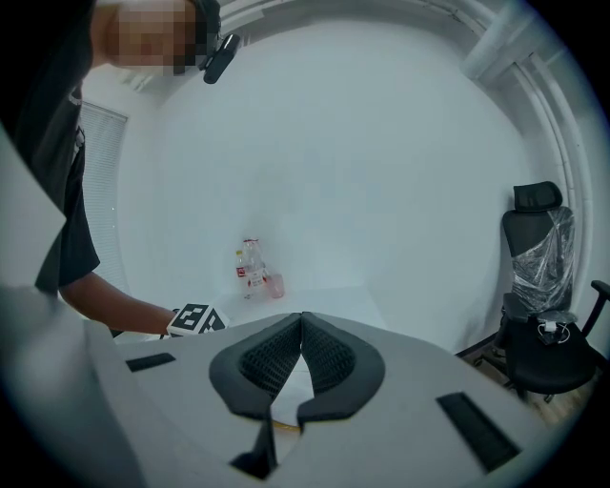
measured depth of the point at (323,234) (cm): 62
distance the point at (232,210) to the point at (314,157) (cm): 47
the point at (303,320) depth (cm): 10
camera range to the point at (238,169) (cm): 65
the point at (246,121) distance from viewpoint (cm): 62
